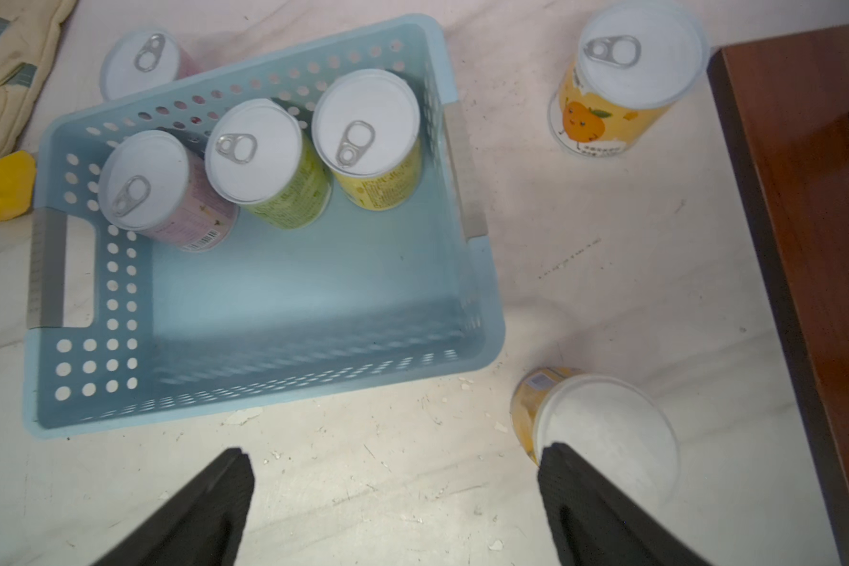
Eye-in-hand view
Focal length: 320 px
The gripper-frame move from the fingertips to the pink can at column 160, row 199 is 17.3 cm left, 3.1 cm up and 17.3 cm forward.
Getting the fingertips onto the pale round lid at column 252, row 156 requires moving 10.2 cm left, 5.8 cm up and 18.1 cm forward.
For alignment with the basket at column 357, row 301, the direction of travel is left.
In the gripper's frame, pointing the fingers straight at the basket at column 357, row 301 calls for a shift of 3.0 cm left and 4.6 cm down.
